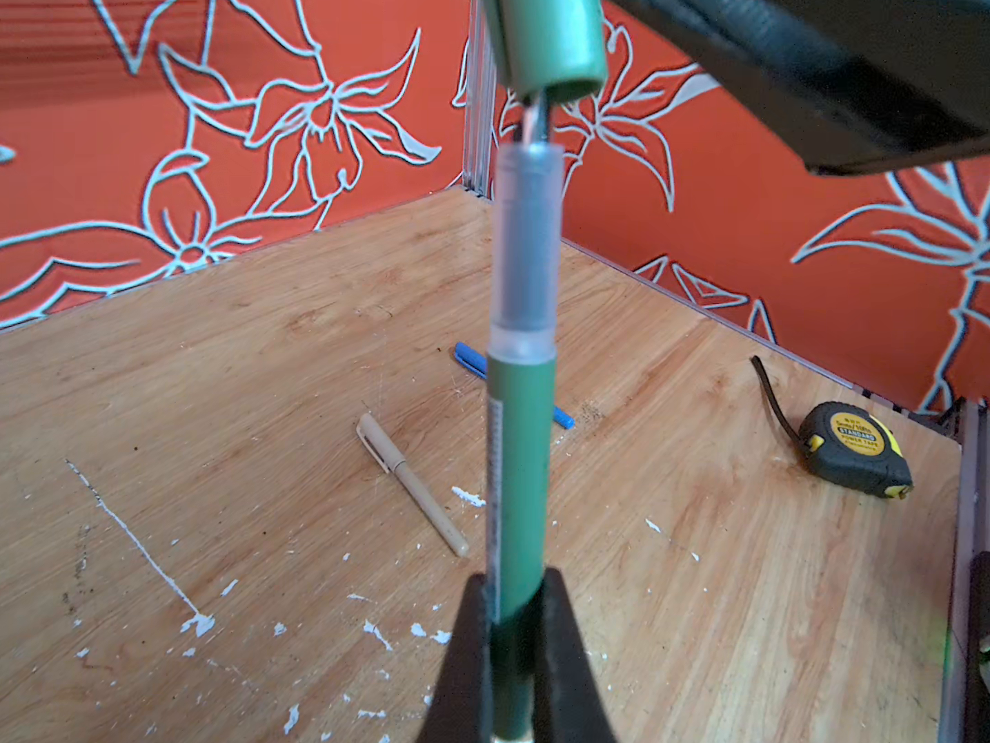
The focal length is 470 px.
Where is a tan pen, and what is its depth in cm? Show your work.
Location: (410, 483)
Edges: (359, 420), (465, 557)
Size in pixels = √((465 - 359)² + (557 - 420)²) = 173 px
True size ≈ 13.4 cm
Distance from the camera = focal length · true size / size in pixels = 470 · 13.4 / 173 = 36.4 cm
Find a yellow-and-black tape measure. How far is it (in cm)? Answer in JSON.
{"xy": [854, 452], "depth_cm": 38.0}
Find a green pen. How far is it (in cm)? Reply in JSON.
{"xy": [520, 450], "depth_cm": 7.8}
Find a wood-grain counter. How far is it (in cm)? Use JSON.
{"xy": [119, 400], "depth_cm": 38.6}
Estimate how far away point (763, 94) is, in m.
0.084
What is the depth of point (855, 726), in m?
0.265
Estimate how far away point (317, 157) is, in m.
0.622
